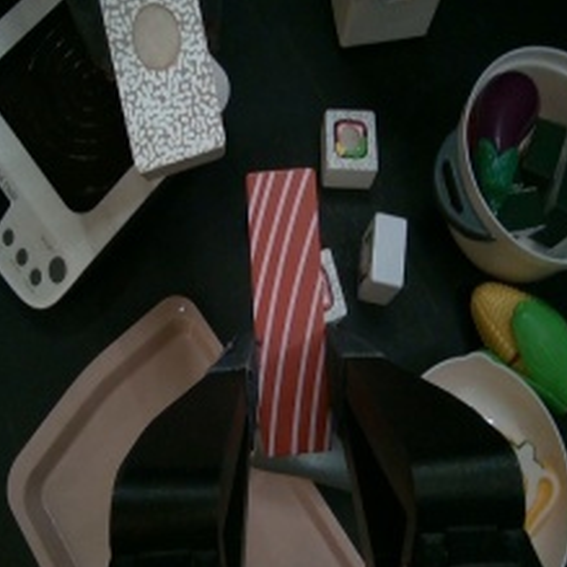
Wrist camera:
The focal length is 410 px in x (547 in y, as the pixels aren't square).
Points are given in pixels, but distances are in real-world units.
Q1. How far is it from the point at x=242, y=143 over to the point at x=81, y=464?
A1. It's about 19.3 cm.

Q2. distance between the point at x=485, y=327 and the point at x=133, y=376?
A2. Around 22.8 cm.

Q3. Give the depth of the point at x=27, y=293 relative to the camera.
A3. That's 24.7 cm.

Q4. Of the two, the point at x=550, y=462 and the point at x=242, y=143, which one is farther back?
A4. The farther one is the point at x=242, y=143.

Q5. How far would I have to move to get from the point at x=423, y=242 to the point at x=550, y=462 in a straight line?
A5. ~12.8 cm

